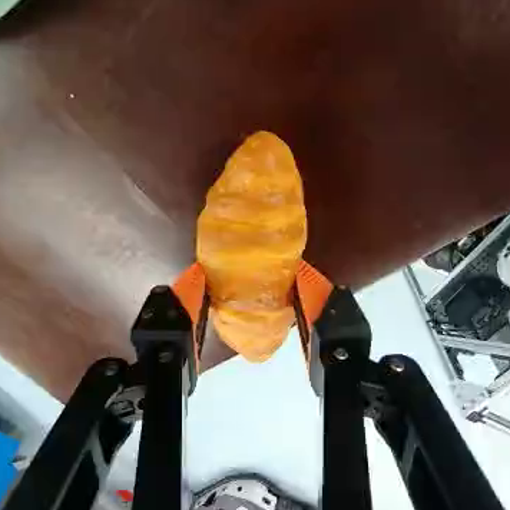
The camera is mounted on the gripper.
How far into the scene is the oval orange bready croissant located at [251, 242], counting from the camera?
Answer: Maybe 16.3 cm.
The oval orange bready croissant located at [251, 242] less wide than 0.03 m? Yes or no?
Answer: no
